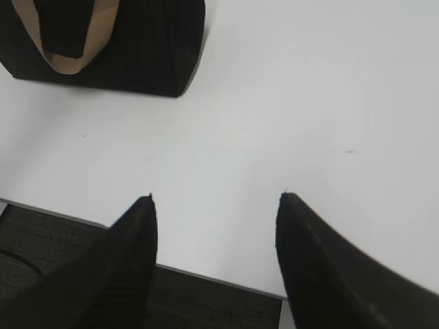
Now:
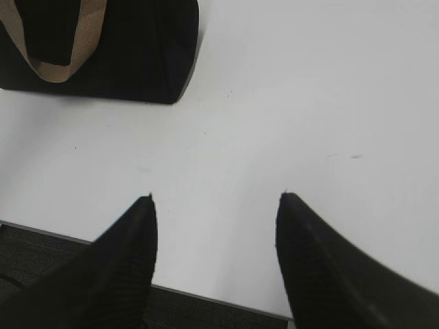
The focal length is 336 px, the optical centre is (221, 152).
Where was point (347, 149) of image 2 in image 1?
[341, 145]
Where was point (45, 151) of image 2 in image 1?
[57, 139]
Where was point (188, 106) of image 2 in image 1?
[193, 100]
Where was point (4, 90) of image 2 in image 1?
[17, 79]
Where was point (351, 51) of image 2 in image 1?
[349, 51]
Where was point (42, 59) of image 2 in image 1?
[56, 52]
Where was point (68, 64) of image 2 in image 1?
[79, 57]
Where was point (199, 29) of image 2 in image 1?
[205, 27]
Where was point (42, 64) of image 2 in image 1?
[55, 56]
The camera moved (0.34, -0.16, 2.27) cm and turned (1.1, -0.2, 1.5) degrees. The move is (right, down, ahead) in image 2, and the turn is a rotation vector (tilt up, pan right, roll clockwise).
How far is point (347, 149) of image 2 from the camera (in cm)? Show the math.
Match in image 1: (341, 145)
Lens distortion: small
Corrected for the turn = (341, 145) rotated by (-1.1, 0.2, -1.5) degrees = (342, 148)
Disparity in x = 342 - 347 = -5 px, too small to triangulate
Depth: about 36.2 cm
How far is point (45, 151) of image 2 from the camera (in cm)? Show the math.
Match in image 1: (57, 139)
Lens distortion: small
Corrected for the turn = (57, 139) rotated by (-1.1, 0.2, -1.5) degrees = (58, 150)
Disparity in x = 58 - 45 = 13 px
Pixels from centre = 58 - 221 = -163 px
Depth = (focal length * move right - pixels from centre * move ahead) / disparity = (336 * 0.34 - (-163) * 2.27) / 13 = (114.24 - (-370.01)) / 13 = 484.25 / 13 = 37.2 cm
